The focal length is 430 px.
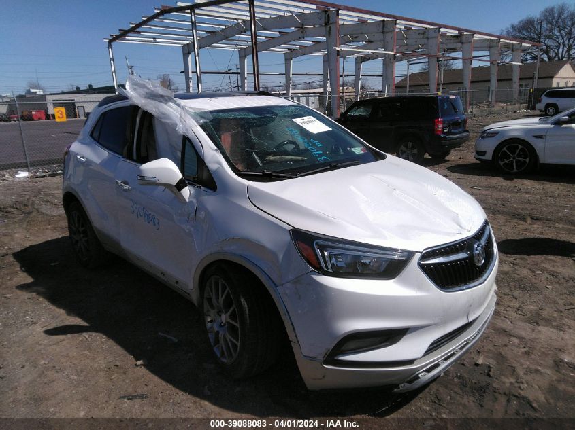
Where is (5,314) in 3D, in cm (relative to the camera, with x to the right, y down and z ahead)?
(-249, 88, 377)

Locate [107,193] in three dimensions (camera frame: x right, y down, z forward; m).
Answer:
(-1.60, -0.19, 3.79)

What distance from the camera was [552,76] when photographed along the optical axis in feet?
178

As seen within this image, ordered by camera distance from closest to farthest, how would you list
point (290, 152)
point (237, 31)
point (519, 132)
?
point (290, 152) → point (519, 132) → point (237, 31)

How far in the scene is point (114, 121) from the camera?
13.1ft

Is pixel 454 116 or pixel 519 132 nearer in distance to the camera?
pixel 519 132

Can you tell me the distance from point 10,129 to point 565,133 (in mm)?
32934

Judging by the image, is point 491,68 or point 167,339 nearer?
point 167,339

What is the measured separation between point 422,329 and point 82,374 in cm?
223

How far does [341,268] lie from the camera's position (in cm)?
212

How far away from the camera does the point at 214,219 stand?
262 centimetres

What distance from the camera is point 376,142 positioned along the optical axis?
11.5 metres

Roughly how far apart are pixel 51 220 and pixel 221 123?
15.9ft

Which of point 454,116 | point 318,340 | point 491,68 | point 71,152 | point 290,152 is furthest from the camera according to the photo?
point 491,68

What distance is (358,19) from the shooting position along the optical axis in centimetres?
1894

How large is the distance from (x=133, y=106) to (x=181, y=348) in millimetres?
2112

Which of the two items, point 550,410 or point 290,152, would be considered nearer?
point 550,410

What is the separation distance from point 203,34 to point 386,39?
880cm

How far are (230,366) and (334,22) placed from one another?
1525cm

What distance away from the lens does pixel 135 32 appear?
16.5 metres

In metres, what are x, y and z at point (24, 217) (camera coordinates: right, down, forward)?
(-4.24, 0.04, 6.88)

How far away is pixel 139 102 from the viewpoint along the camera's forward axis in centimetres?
345

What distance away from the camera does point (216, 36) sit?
19.8 m
